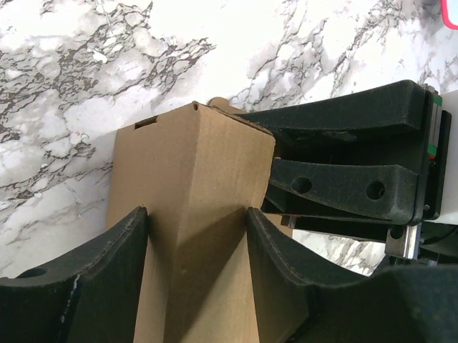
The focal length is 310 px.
how much further does the gripper need to advance to be level with the box near (193, 157)
[centimetres] Leave out the unit. -> 0.7
